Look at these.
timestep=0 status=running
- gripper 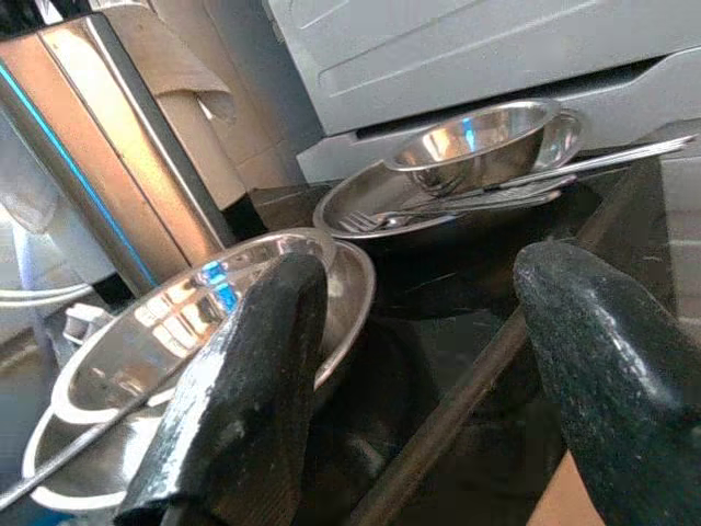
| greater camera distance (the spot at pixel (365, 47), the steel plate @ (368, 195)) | spot at pixel (365, 47) |
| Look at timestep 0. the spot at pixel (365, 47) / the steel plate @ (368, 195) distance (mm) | 198 |
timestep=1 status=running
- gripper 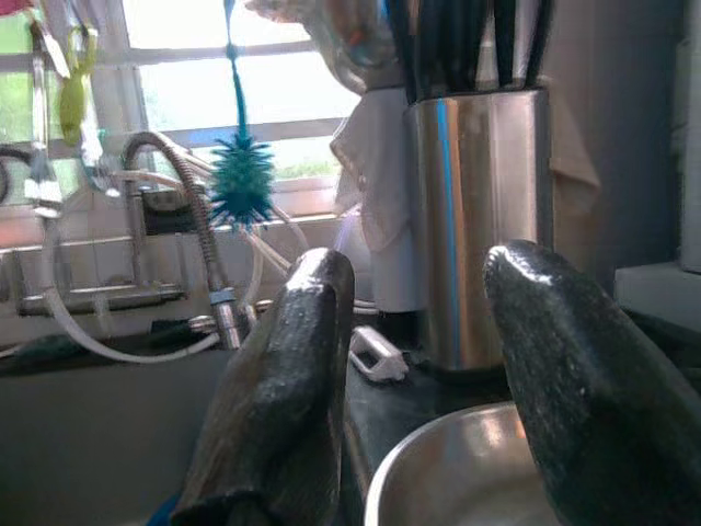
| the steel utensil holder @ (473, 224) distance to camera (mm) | 350 |
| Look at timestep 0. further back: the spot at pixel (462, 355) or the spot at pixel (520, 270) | spot at pixel (462, 355) |
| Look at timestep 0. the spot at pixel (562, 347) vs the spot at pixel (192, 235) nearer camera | spot at pixel (562, 347) |
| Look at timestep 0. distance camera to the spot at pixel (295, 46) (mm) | 540 |
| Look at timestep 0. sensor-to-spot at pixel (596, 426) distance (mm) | 68 |
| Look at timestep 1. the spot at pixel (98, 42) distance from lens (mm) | 555 |
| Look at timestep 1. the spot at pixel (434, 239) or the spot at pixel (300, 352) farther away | spot at pixel (434, 239) |
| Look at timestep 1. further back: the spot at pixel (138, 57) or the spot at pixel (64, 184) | spot at pixel (138, 57) |
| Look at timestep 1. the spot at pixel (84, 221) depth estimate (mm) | 529 |
